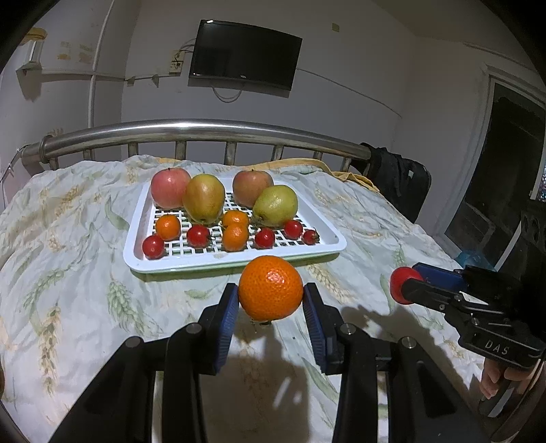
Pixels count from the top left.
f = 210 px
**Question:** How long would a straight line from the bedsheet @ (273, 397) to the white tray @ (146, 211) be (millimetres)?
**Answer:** 312 mm.

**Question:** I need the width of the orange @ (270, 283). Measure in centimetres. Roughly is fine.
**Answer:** 4 cm.

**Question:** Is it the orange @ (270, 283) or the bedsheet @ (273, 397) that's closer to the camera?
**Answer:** The orange.

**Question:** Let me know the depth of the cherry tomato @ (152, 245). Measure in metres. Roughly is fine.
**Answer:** 0.23 m.

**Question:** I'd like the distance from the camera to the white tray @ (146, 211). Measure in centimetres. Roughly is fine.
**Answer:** 30 cm.

